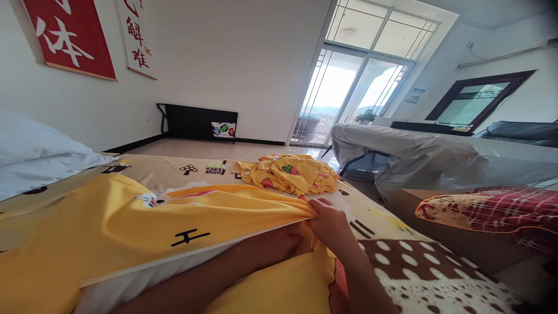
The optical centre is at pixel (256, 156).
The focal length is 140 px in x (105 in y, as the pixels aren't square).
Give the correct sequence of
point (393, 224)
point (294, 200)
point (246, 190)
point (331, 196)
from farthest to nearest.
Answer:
1. point (331, 196)
2. point (393, 224)
3. point (246, 190)
4. point (294, 200)

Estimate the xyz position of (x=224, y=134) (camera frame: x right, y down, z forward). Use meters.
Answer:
(-0.552, -0.514, 2.349)

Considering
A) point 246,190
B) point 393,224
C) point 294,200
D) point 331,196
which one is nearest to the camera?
point 294,200

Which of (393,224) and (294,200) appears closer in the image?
(294,200)

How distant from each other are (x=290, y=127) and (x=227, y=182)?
226.4cm

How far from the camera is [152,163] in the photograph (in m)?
0.734

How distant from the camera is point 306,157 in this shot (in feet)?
2.885

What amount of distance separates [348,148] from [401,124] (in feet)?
1.858

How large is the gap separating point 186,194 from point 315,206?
321 millimetres

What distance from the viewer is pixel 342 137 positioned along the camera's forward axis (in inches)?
55.79

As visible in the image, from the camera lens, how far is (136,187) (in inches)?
13.54

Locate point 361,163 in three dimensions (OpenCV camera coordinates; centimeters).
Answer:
(151.1, 12.8, 195.0)

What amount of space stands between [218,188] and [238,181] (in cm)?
27.6

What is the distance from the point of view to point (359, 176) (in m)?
1.844

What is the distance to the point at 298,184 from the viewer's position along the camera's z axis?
583 millimetres

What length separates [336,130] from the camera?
4.745 ft

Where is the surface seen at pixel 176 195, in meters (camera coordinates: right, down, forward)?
(-0.216, 0.139, 0.367)

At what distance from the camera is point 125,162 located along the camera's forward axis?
0.708 meters

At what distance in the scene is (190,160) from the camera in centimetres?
84.8

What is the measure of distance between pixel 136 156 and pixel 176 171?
31.2 centimetres

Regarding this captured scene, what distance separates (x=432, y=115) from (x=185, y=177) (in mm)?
5058

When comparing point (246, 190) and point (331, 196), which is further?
point (331, 196)

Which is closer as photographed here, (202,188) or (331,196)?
(202,188)
